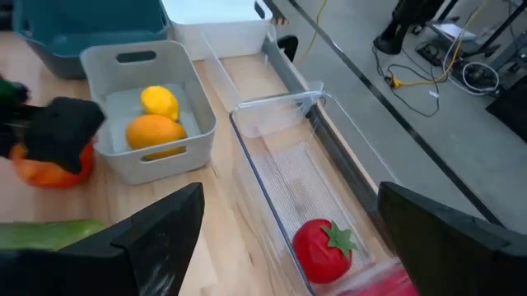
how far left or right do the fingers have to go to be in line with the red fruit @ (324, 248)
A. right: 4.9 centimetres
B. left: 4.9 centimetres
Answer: A
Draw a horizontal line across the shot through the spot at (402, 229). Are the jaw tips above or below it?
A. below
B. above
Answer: B
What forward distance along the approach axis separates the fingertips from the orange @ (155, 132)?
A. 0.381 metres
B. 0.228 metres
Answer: B
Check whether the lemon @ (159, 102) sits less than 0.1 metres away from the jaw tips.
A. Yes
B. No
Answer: B
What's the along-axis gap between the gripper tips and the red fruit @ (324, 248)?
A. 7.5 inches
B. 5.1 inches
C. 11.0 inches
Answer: B
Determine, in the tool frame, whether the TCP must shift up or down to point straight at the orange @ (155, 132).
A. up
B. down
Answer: B
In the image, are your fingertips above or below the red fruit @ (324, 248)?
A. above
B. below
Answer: A
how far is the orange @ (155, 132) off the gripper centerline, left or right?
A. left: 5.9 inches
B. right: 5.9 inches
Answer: A
